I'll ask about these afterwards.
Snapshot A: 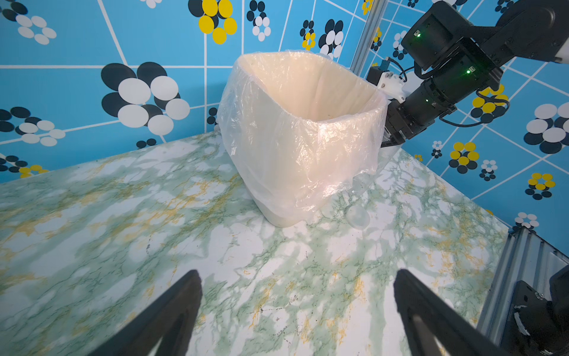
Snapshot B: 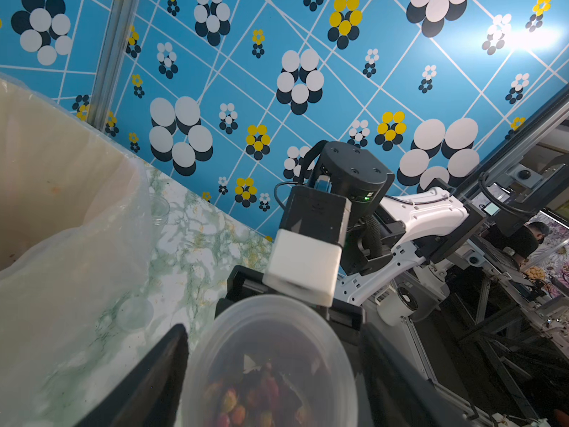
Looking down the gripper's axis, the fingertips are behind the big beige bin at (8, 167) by 217 millimeters.
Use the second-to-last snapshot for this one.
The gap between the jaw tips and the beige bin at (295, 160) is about 156 millimeters.
